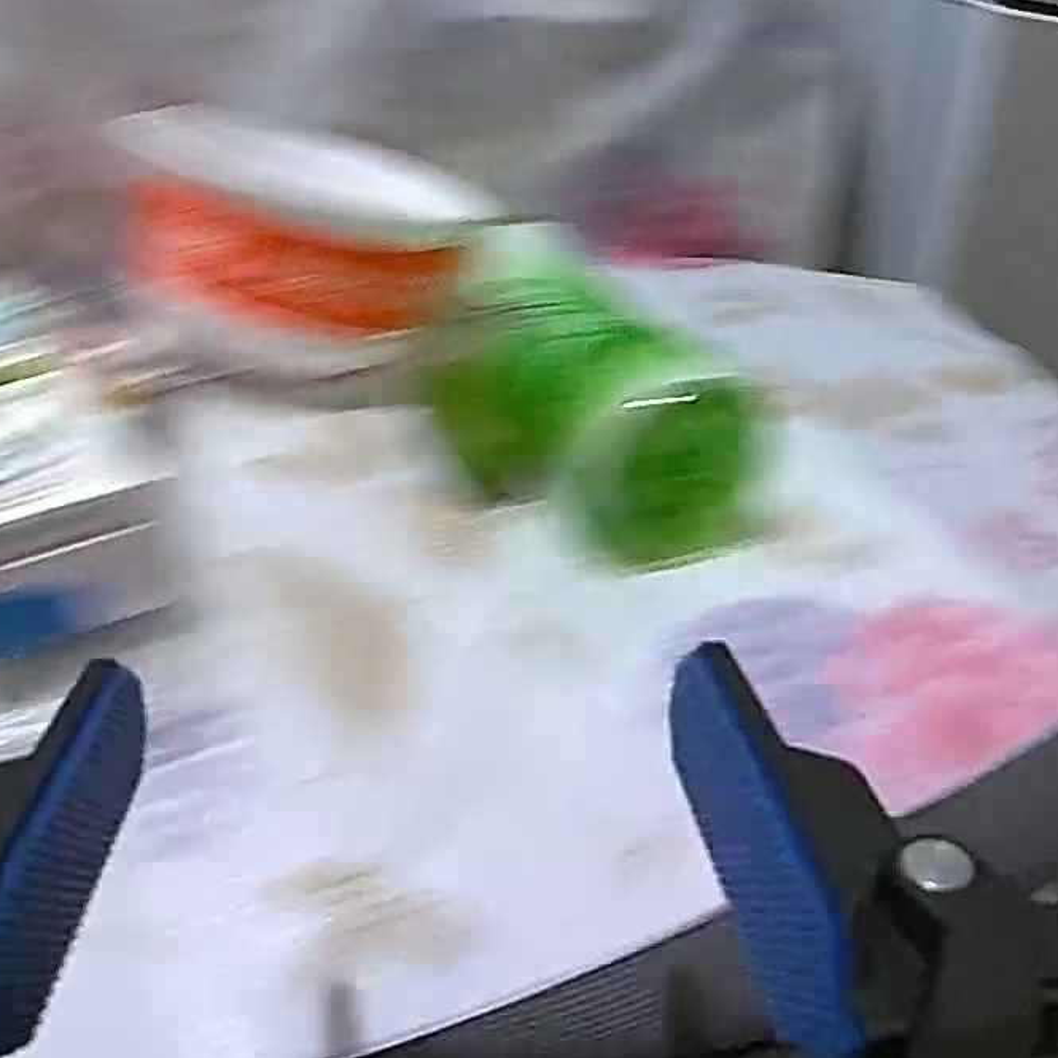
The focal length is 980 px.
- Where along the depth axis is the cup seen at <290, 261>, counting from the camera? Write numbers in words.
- Thirty-four centimetres
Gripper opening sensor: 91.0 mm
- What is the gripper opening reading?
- The gripper opening reads 91.0 mm.
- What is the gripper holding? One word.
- Nothing
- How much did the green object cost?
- Can't tell from the photo.
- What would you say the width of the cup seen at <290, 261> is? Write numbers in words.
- Thirteen centimetres
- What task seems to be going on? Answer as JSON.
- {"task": "unclear, perhaps moving around or picking up objects on a table"}
